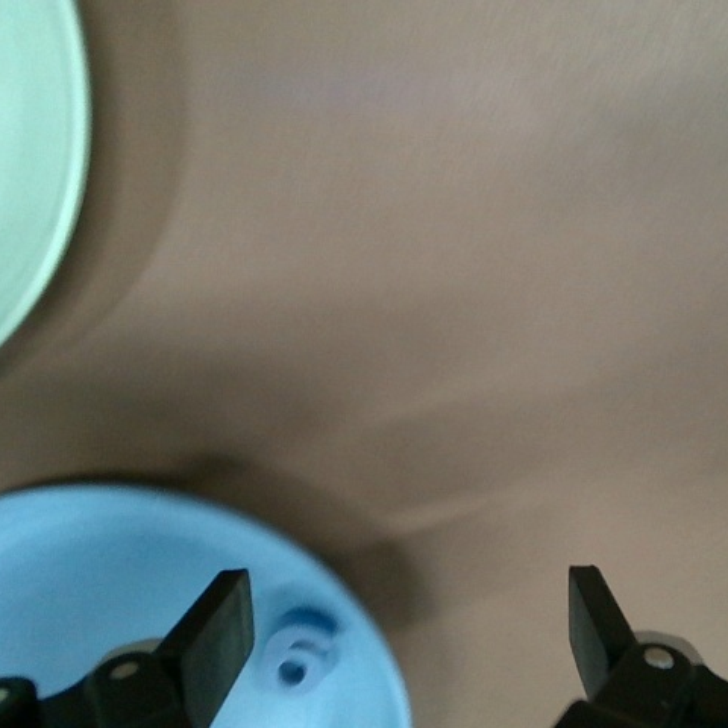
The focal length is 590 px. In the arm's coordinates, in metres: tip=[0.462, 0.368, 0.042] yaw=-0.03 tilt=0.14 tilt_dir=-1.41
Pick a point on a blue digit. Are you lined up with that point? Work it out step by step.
Blue digit: at (302, 655)
Where the gripper would land: (415, 500)
Offset right in the image ≈ -0.041 m
Offset up in the image ≈ -0.053 m
Image right, in the arm's axes = (cos(yaw), sin(yaw)) = (cos(-0.03), sin(-0.03)) = (1.000, -0.030)
Image up, in the arm's axes = (-sin(yaw), cos(yaw)) = (0.030, 1.000)
Move = offset right × image right + offset up × image up = -0.041 × (1.000, -0.030) + (-0.053) × (0.030, 1.000) = (-0.043, -0.052) m
Target = tip + move = (0.462, 0.368) + (-0.043, -0.052) = (0.419, 0.316) m
Length of the move = √((-0.043)² + (-0.052)²) = 0.067 m
Lined up (within 0.02 m)? 0.067 ≥ 0.02, so no
